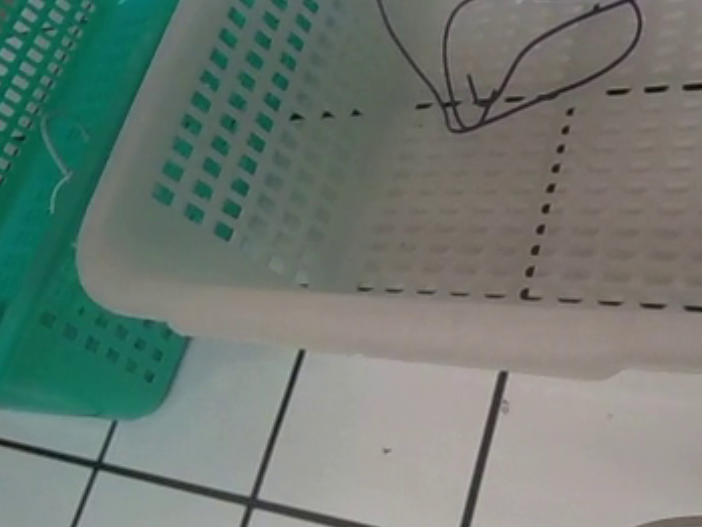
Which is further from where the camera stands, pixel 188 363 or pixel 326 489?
pixel 188 363

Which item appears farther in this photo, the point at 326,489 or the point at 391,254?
the point at 391,254

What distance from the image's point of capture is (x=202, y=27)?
1.086ft

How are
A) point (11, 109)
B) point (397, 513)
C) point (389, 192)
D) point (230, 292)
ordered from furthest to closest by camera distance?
point (11, 109), point (389, 192), point (397, 513), point (230, 292)

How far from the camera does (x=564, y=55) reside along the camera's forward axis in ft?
1.165

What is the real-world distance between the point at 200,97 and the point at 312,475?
157 millimetres

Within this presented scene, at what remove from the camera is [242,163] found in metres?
0.341

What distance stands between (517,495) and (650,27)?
0.207 m

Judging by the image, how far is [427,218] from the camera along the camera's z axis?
35.1 centimetres

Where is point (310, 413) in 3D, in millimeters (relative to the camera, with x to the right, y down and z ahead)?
(-17, 64, 340)

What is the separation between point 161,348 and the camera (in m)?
0.377

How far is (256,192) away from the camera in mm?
340

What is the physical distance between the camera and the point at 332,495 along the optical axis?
0.314 metres

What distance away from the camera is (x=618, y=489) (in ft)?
0.836

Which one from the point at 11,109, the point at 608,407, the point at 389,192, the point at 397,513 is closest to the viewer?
the point at 608,407

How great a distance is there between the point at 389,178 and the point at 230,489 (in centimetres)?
15.7

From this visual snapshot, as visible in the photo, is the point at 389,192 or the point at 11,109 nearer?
the point at 389,192

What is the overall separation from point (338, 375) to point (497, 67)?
16.0 centimetres

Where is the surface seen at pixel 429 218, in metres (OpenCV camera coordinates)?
(0.035, -0.019, 0.350)

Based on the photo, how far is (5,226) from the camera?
1.729 ft

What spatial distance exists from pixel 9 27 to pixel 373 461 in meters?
0.395

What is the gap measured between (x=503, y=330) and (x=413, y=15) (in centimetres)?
26.1

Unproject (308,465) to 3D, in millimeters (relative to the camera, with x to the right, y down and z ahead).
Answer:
(-17, 84, 327)
